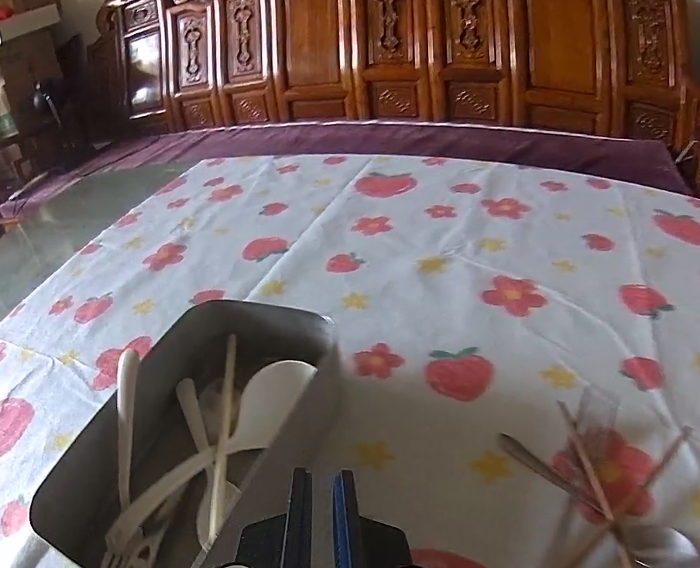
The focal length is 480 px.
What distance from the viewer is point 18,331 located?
461mm

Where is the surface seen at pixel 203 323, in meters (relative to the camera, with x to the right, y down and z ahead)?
(-0.109, 0.027, 0.342)

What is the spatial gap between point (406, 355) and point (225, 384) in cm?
13.2

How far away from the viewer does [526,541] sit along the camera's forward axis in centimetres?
21.6

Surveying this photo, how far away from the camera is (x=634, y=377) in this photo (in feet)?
0.987

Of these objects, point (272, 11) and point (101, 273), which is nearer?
point (101, 273)

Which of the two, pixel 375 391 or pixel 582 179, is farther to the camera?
pixel 582 179

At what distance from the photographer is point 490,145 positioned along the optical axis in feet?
3.404

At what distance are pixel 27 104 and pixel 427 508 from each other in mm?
2048

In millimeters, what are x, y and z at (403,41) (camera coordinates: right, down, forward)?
(156, -688, 1213)

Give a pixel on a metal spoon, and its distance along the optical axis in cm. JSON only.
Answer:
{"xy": [665, 547], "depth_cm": 19.2}

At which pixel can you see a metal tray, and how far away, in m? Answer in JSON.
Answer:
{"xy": [77, 466], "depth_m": 0.238}

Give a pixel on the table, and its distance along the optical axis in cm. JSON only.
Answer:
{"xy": [479, 218], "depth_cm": 51.3}

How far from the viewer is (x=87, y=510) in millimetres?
238

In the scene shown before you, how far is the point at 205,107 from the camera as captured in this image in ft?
5.055

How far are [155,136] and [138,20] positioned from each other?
1.627 feet

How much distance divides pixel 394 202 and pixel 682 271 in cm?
33.6

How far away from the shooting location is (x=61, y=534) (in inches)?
8.37

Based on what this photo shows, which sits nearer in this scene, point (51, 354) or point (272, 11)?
point (51, 354)

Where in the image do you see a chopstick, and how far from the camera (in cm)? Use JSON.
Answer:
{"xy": [225, 419], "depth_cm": 28.8}

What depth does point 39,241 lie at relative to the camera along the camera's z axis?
2.258ft
